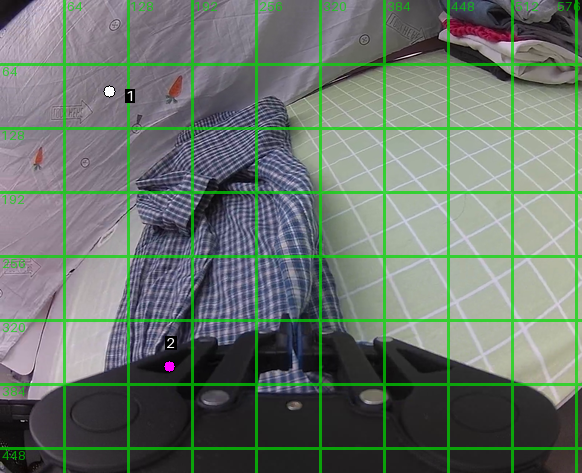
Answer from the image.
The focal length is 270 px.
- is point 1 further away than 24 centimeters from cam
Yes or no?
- Yes.
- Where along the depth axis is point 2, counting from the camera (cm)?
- Point 2 lies at roughly 7.2 centimeters from the camera.
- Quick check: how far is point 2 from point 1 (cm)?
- Point 2 and point 1 sit about 69.3 centimeters from each other.
